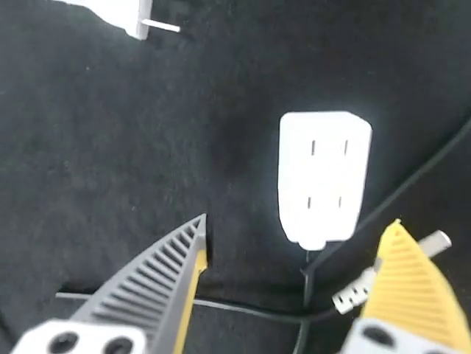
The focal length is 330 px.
Input: The white plug at column 324, row 145 width (mm)?
Output: Approximately 31 millimetres
Input: what depth is the white plug at column 324, row 145 at
Report lengths in mm.
Output: Approximately 117 millimetres
